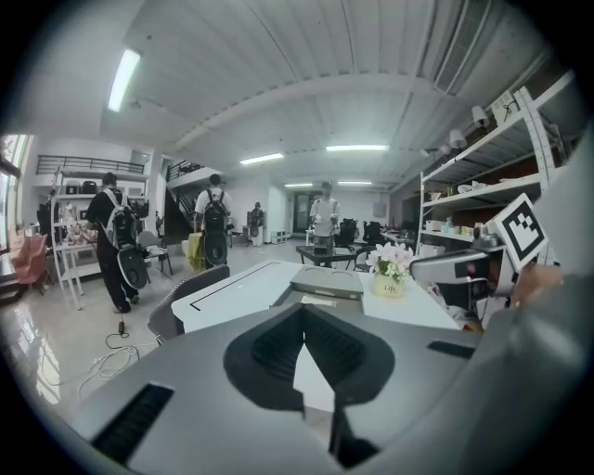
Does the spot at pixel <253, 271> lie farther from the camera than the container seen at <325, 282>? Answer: yes
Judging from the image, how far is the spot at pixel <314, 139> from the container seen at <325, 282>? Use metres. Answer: I get 3.387 m.
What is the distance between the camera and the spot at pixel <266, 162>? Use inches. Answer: It's roughly 167.5 in from the lens.
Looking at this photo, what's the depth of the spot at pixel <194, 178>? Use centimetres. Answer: Looks like 509.1 cm.
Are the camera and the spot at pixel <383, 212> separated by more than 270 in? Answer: no
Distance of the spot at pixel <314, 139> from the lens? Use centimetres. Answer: I'd say 283.1 cm.
